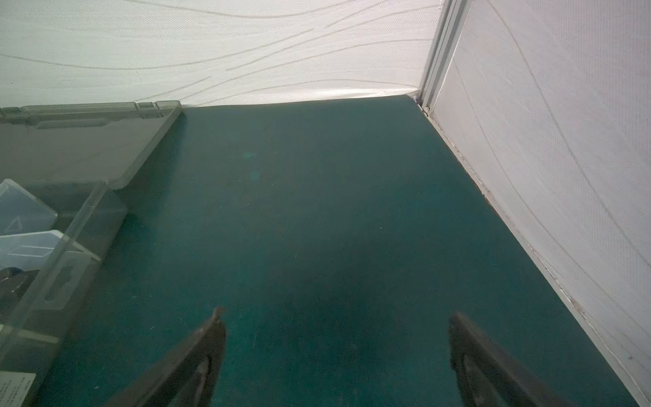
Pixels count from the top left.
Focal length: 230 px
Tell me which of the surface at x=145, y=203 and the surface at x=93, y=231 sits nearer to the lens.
The surface at x=93, y=231.
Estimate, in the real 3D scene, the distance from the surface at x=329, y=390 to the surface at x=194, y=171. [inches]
Roughly 11.5 inches.
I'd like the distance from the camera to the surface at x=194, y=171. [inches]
Roughly 12.4 inches.
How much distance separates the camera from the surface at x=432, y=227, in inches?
Roughly 11.1 inches.
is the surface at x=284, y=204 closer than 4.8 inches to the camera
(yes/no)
No.
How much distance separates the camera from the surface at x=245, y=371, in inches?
Roughly 7.2 inches.
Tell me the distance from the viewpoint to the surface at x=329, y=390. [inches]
Roughly 7.1 inches.
